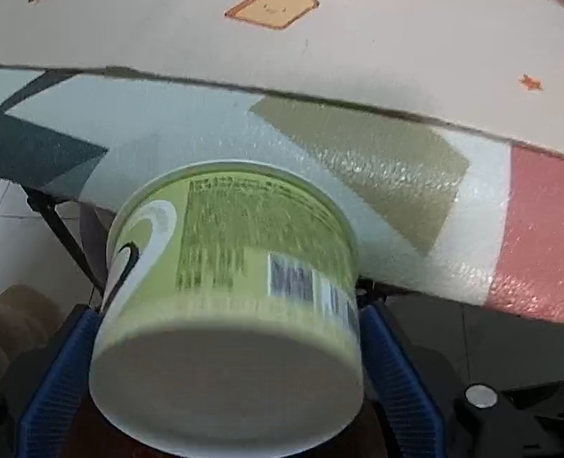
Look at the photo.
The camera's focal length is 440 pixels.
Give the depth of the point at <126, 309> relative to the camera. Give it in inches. 3.5 in.
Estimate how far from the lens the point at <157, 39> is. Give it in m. 0.201 m.
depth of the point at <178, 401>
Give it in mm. Close to 97 mm.
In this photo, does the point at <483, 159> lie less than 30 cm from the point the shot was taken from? Yes.
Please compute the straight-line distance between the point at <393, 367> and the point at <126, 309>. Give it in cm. I get 6.1 cm.
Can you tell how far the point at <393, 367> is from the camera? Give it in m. The point at <393, 367> sits about 0.093 m away.
